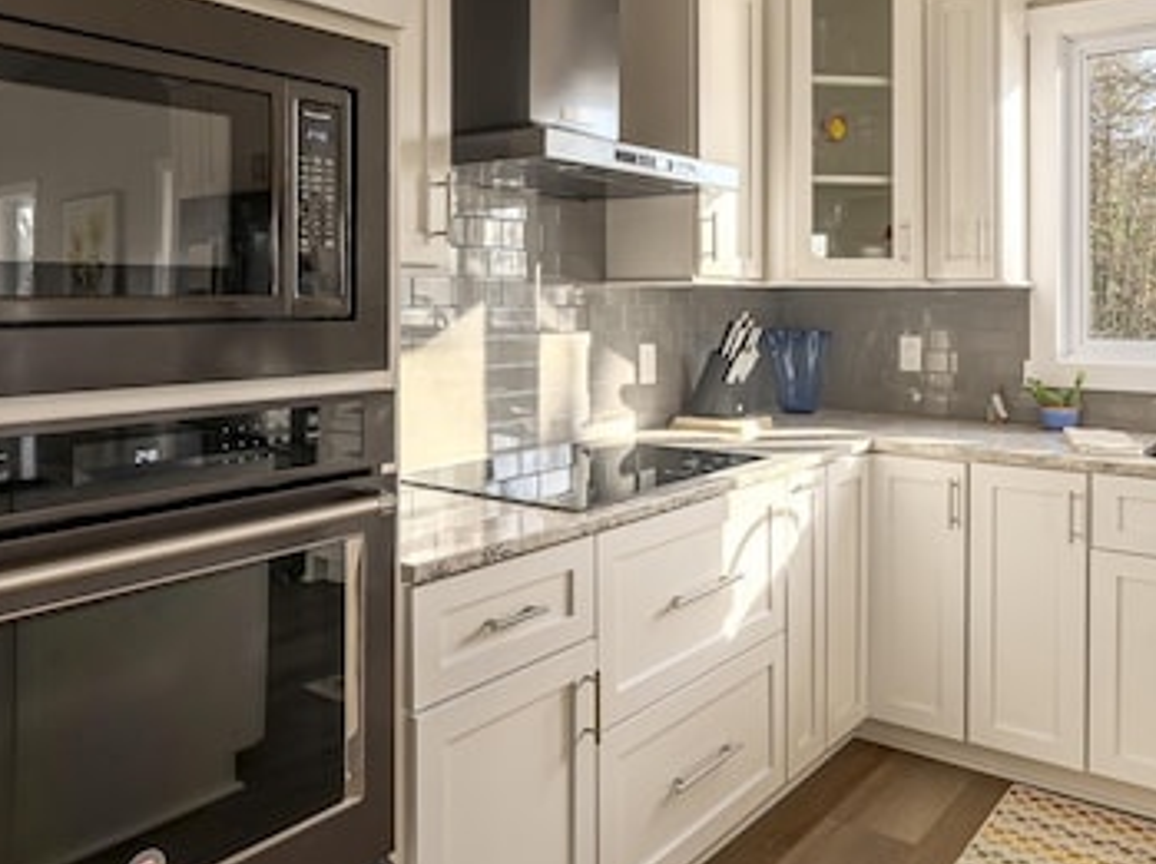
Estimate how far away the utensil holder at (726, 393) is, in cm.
340.5
